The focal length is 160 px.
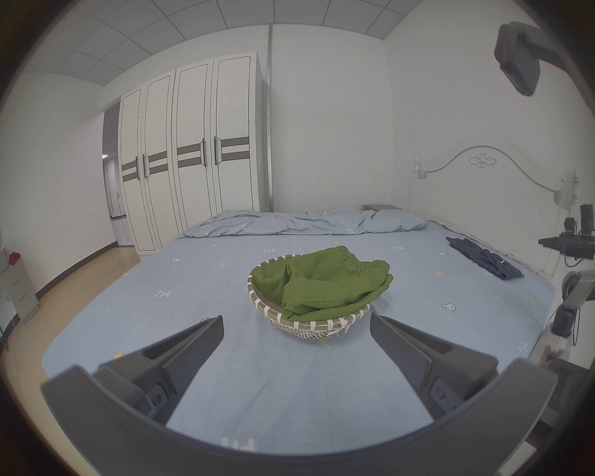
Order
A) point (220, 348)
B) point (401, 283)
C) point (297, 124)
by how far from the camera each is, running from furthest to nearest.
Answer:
1. point (297, 124)
2. point (401, 283)
3. point (220, 348)

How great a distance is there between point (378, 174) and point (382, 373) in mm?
2100

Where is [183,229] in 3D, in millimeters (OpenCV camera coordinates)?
(-1122, -88, 1390)

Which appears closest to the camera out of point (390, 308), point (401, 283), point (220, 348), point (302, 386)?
point (302, 386)

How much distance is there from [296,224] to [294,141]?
122.9cm

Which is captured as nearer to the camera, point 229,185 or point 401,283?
point 401,283

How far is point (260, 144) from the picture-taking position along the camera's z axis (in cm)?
140.2

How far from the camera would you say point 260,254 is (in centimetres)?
65.9

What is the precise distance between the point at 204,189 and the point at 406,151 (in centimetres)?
211.5

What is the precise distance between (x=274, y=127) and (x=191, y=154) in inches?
36.69

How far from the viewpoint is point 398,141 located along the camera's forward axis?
155.3 cm

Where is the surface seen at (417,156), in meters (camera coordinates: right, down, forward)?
(1.218, -0.827, 1.274)

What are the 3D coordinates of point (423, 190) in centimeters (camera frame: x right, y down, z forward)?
(120.2, -45.5, 124.7)

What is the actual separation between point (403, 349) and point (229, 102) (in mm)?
1665

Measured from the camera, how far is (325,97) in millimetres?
1468

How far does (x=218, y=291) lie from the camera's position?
0.430 meters

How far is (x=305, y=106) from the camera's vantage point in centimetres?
150.1

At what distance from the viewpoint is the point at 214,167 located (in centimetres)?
122.4

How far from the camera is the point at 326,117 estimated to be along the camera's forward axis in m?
1.557

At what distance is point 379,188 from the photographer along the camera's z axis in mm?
1871

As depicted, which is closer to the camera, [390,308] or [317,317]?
[317,317]

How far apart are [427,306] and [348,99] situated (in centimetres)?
216.4

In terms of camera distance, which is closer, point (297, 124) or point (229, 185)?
point (229, 185)
